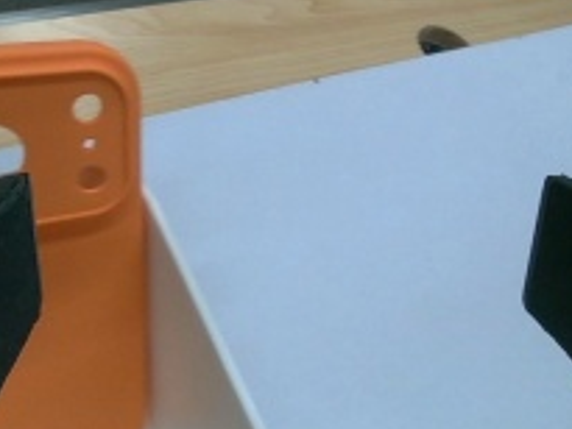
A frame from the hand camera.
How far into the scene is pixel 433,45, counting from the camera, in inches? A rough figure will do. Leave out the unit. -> 19
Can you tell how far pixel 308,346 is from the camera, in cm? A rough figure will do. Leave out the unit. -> 29
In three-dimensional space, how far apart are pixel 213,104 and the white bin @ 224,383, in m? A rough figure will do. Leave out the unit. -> 0.21
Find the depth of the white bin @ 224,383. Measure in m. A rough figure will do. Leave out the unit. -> 0.17
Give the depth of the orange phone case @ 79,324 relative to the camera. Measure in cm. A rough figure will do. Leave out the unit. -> 19
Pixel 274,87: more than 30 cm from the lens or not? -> yep
